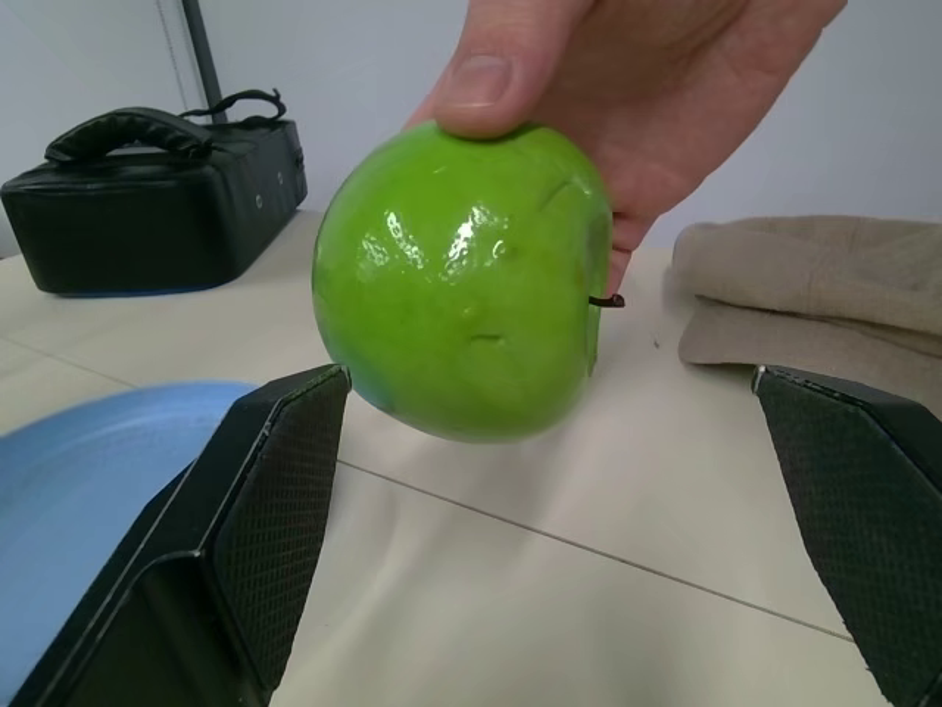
What depth does the camera see the apple at?
=> 10.3 cm.
teleop here, will the apple fit between the pads at 13 cm open? Return a boolean.
=> True
